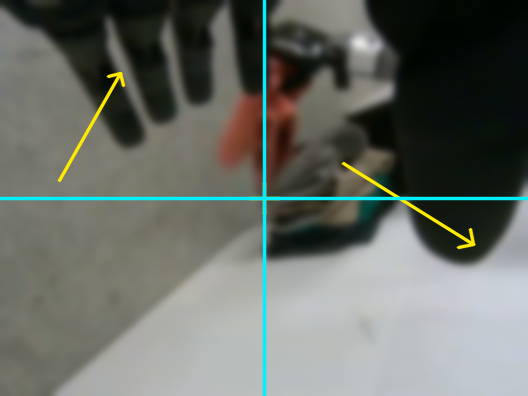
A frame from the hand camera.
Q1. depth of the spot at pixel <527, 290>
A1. Around 0.380 metres.

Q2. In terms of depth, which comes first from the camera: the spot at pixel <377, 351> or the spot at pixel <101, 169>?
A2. The spot at pixel <377, 351>.

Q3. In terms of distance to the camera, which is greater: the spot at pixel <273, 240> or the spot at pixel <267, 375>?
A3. The spot at pixel <273, 240>.

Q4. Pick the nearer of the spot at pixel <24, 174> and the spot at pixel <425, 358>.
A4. The spot at pixel <425, 358>.

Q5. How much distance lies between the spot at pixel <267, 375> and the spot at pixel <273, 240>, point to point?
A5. Around 0.337 metres.

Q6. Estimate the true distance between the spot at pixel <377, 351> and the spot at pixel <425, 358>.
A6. Around 0.050 metres.

